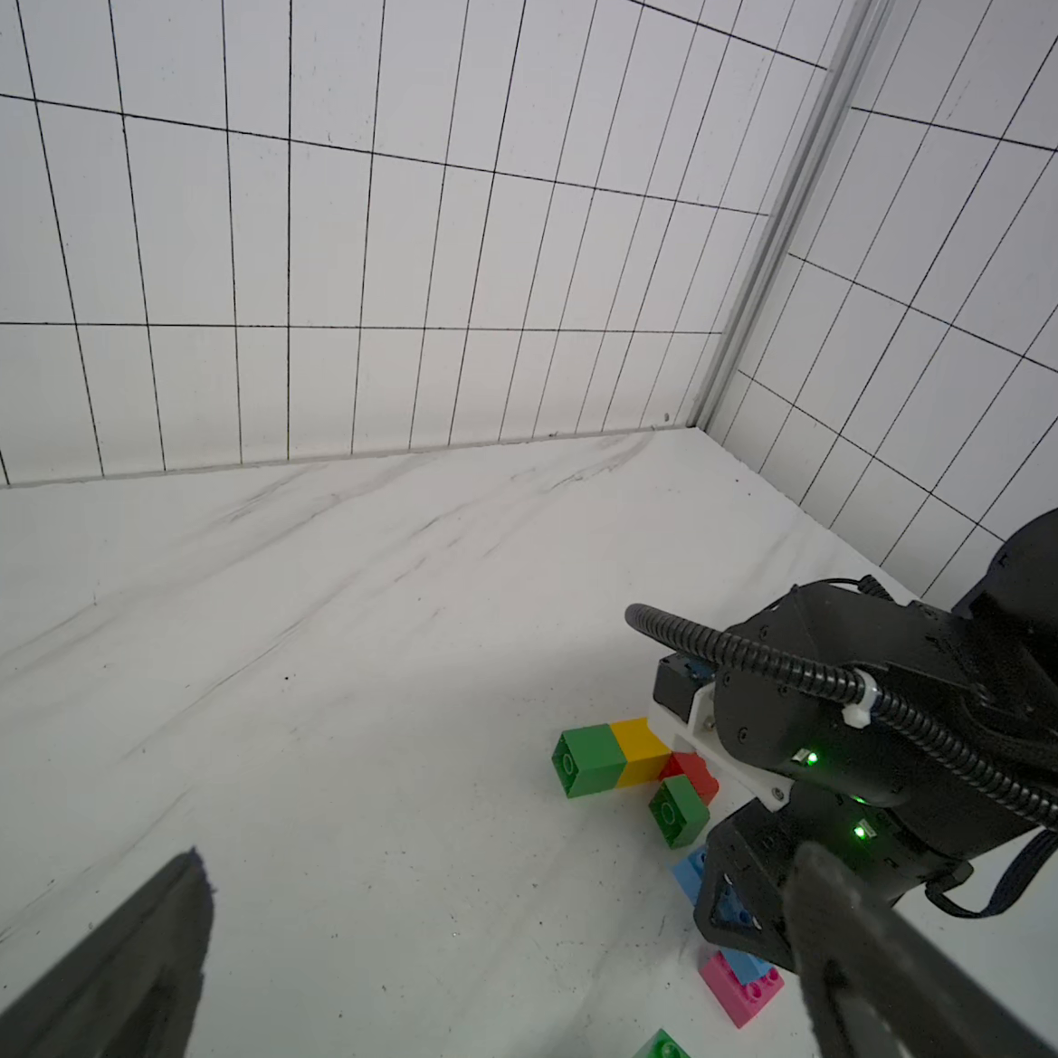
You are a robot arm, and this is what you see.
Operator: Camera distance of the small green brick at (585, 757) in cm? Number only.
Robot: 41.7
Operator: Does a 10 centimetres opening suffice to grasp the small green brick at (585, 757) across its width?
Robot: yes
